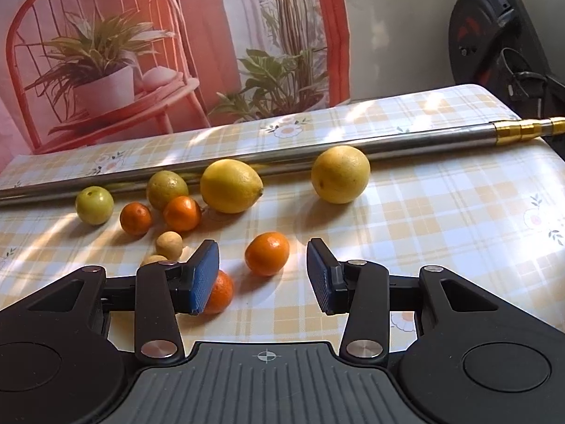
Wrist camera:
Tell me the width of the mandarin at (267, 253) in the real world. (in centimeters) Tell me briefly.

3.9 centimetres

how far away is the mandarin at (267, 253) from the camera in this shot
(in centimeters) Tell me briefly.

Estimated at 27.6 centimetres.

